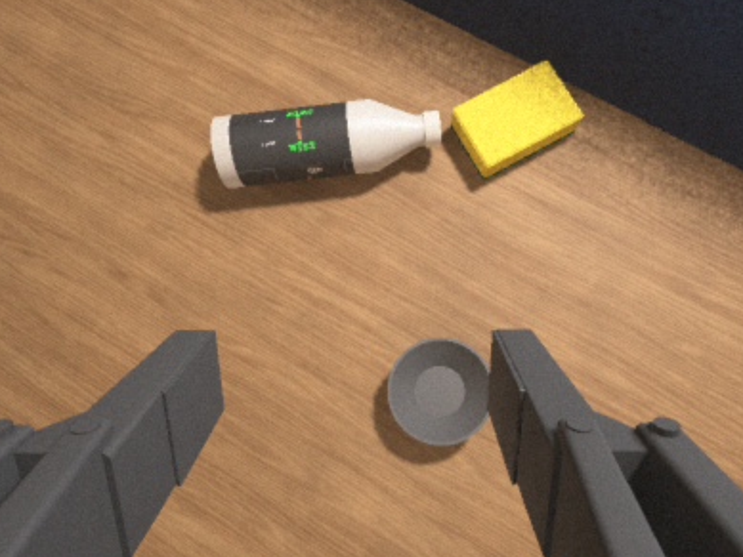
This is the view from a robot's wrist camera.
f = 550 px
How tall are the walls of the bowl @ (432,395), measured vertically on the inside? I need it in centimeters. 2.7
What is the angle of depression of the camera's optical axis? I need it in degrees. 76
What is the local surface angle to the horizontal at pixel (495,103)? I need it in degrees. 0
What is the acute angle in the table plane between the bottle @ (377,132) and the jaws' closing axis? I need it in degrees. 6
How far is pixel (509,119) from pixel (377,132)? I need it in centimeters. 11.8
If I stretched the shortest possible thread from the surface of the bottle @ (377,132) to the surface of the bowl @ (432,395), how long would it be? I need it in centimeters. 15.5
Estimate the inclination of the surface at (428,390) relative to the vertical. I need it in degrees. 90
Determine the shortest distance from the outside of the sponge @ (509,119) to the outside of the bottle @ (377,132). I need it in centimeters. 1.3
